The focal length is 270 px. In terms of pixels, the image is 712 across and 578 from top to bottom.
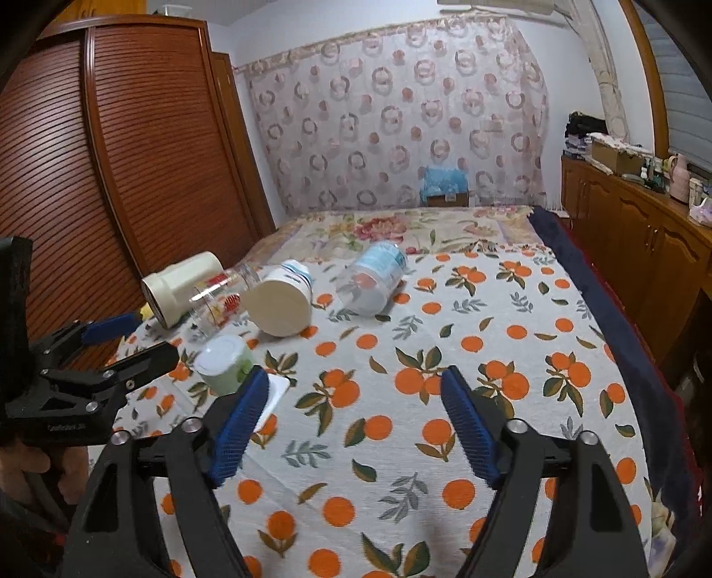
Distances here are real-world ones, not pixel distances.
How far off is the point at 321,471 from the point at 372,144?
215.5cm

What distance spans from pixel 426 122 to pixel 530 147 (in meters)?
0.81

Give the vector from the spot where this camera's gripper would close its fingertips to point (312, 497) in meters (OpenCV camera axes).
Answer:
(-0.029, 0.096, 0.019)

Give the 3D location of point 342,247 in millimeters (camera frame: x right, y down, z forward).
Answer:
(-53, -226, 1161)

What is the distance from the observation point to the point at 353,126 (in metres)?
1.80

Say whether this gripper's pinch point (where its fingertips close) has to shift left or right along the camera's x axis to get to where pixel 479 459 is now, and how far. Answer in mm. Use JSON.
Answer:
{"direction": "right", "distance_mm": 37}

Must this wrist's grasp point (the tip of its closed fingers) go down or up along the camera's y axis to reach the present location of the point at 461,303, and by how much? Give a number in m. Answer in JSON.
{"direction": "up", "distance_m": 0.033}

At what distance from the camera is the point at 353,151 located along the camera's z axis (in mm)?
1924

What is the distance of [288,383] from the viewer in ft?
0.79

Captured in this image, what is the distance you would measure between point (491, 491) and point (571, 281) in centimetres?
27.2

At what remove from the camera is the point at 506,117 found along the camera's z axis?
1412mm

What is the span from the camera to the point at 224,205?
118.8 centimetres

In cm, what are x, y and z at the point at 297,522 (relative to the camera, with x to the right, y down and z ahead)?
(-3.7, 14.5, 13.3)

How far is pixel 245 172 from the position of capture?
1.31 meters

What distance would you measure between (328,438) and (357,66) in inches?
89.00

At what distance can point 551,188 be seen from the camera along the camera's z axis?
1607 mm

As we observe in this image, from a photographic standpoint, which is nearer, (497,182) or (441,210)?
(441,210)

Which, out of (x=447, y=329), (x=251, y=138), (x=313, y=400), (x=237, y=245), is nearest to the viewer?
(x=313, y=400)

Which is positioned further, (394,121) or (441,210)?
(394,121)

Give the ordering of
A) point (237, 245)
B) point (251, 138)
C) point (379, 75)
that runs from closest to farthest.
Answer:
point (237, 245) < point (379, 75) < point (251, 138)

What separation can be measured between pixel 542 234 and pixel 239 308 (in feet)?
3.81

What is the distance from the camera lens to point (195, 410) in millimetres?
227

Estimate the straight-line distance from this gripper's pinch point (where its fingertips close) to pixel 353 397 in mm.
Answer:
97

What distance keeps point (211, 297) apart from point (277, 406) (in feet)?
0.59

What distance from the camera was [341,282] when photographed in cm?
29.4

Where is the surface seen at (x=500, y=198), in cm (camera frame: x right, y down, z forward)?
(111.4, -77.9, 177.4)

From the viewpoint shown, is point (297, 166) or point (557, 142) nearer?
point (557, 142)
